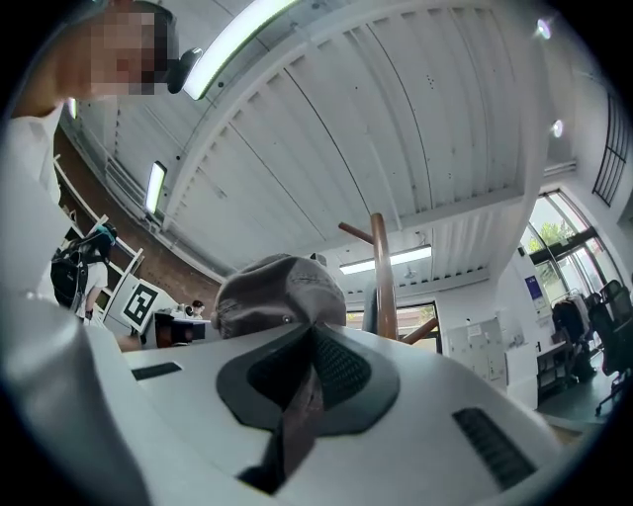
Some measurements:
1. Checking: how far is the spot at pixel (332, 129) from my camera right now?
110.9 cm
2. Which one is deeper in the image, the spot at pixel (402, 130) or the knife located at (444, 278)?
I can't spot any knife.
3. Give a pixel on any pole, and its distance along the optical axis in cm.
(383, 273), 27.3 cm
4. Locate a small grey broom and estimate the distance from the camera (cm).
No small grey broom in view, so I can't say.
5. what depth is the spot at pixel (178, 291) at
272.7 cm
